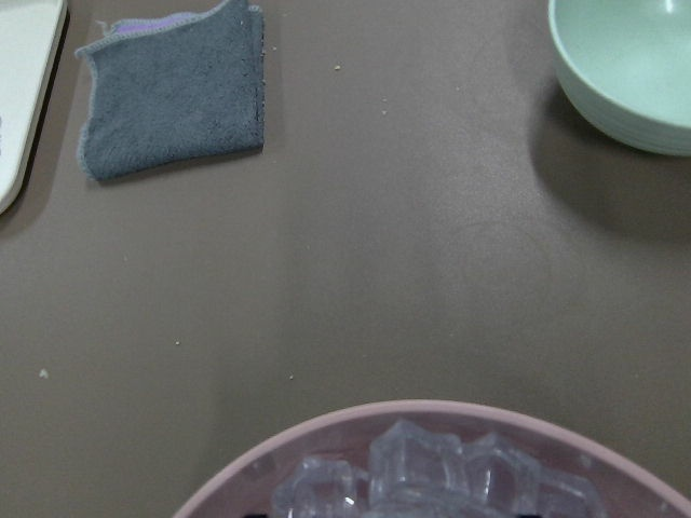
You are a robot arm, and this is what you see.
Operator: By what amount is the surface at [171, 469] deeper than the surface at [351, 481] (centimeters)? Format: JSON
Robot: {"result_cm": 8.6}
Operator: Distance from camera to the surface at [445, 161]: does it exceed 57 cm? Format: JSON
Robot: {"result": false}
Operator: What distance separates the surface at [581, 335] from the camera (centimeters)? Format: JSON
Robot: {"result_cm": 23.6}
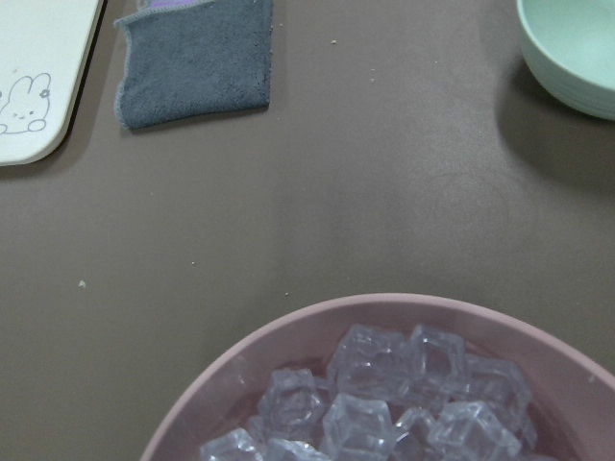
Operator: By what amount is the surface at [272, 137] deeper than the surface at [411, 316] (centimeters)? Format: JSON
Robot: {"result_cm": 15.5}
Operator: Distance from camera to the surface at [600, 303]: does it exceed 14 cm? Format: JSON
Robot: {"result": true}
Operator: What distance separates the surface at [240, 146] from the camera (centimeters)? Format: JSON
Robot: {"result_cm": 32.7}
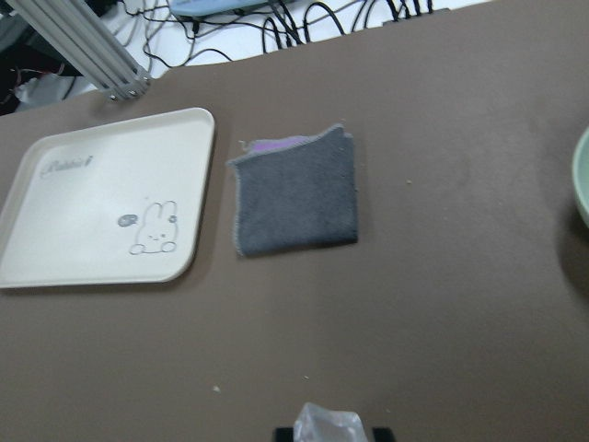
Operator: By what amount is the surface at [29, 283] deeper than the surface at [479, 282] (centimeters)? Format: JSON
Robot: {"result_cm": 15.8}
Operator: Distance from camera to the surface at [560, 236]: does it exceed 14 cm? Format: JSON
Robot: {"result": true}
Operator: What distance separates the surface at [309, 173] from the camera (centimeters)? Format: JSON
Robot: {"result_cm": 42.9}
